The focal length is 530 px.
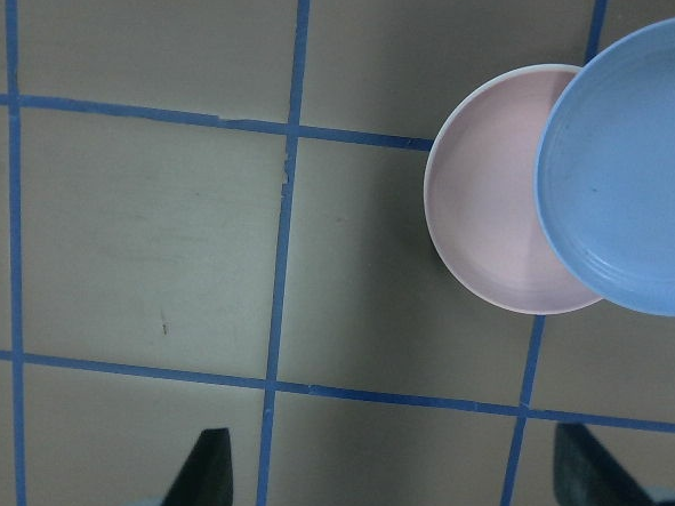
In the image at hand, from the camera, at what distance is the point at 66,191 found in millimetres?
479

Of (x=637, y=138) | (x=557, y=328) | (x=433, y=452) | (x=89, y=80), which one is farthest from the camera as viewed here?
(x=433, y=452)

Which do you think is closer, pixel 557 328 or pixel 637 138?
pixel 637 138

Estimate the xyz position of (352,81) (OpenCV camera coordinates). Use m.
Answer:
(0.013, -0.146, 0.447)

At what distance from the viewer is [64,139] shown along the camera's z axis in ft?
1.54

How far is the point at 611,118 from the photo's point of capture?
0.40 meters

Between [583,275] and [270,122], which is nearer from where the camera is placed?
[583,275]

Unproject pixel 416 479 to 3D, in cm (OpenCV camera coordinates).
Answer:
(7.9, 22.6, 52.9)

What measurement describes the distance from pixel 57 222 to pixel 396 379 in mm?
346

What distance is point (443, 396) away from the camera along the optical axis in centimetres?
50.9

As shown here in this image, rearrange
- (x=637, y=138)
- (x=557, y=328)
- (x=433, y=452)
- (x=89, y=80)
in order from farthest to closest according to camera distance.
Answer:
(x=433, y=452), (x=557, y=328), (x=89, y=80), (x=637, y=138)

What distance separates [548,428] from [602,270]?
0.18 meters

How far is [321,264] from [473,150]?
0.17m

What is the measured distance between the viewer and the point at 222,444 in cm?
13.9

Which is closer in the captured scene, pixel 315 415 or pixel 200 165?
pixel 200 165

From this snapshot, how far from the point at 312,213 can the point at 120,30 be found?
0.730 feet

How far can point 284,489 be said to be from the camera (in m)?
0.54

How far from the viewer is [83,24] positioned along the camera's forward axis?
1.465 ft

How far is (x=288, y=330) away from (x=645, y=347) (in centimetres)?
33.6

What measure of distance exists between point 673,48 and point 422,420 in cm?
37.9

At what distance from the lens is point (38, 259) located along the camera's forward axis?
19.49 inches

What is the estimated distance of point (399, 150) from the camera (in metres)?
0.46

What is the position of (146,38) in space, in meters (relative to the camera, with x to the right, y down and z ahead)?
(-0.161, -0.181, 0.446)
